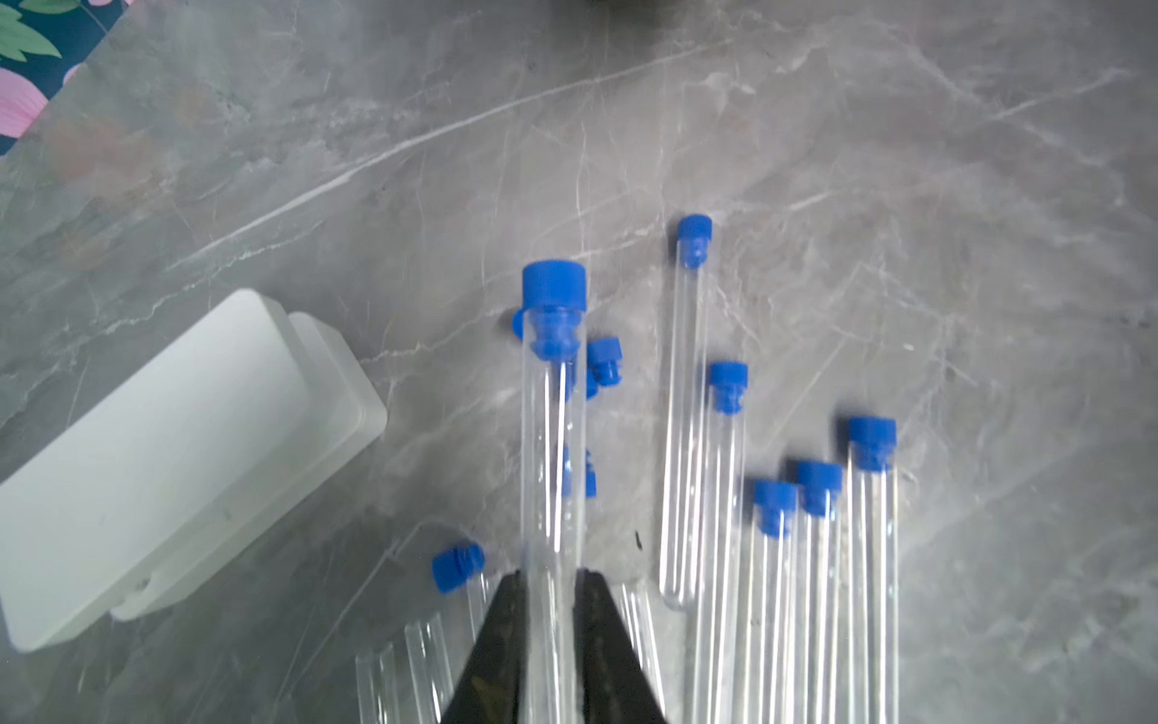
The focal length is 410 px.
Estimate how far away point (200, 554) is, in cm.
17.9
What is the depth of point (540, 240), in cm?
21.1
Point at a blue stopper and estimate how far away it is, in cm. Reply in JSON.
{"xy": [725, 373], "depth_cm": 17.3}
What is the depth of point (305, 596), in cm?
19.3
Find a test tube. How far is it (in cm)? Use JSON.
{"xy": [693, 285], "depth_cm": 19.5}
